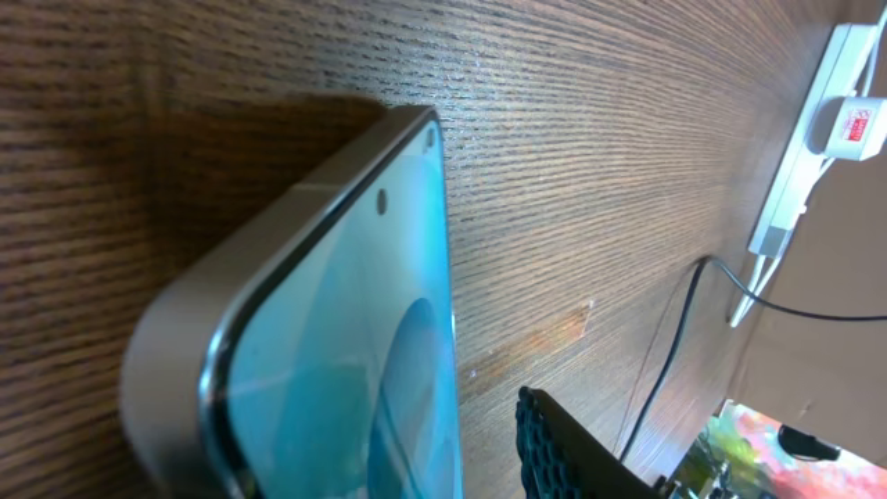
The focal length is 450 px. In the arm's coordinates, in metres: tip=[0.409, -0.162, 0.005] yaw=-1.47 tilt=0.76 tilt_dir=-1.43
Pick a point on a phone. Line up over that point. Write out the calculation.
Phone: at (287, 379)
Where the gripper would land: (420, 394)
Error right in the image ≈ -0.031 m
Error up in the image ≈ 0.028 m
Image right, in the arm's axes = (cos(yaw), sin(yaw)) = (cos(-1.47), sin(-1.47)) = (0.101, -0.995)
Image up, in the arm's axes = (-sin(yaw), cos(yaw)) = (0.995, 0.101)
Move = error right × image right + error up × image up = -0.031 × (0.101, -0.995) + 0.028 × (0.995, 0.101) = (0.025, 0.034) m
New position = tip + move = (0.409, -0.162) + (0.025, 0.034) = (0.434, -0.128) m
Length of the move = √(0.025² + 0.034²) = 0.042 m
Already lined up (within 0.02 m)? 0.042 ≥ 0.02, so no
